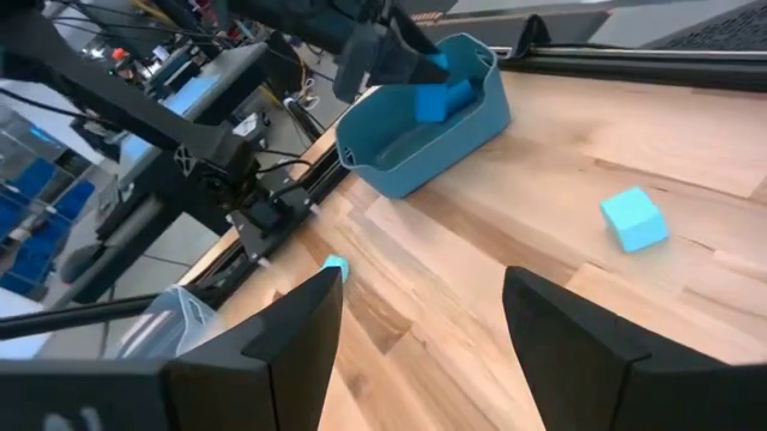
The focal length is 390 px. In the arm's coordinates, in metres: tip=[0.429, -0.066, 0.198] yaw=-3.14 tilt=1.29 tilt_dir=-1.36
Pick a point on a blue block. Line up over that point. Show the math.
Blue block: pixel (632, 214)
Going straight down, the gripper lands: below the image
Gap right in the image ≈ 0.081 m
Gap up in the image ≈ 0.138 m
Image right, in the arm's axes = (cos(yaw), sin(yaw)) = (cos(-3.14), sin(-3.14)) = (-1.000, -0.002)
Image up, in the arm's axes = (-sin(yaw), cos(yaw)) = (0.002, -1.000)
Move = gap right × image right + gap up × image up = 0.081 × (-1.000, -0.002) + 0.138 × (0.002, -1.000) = (-0.081, -0.138) m
Goal = tip + move = (0.429, -0.066) + (-0.081, -0.138) = (0.348, -0.204) m
Length of the move = √((-0.081)² + (-0.138)²) = 0.160 m
Lined up before the move (within 0.02 m)? 0.160 ≥ 0.02, so no
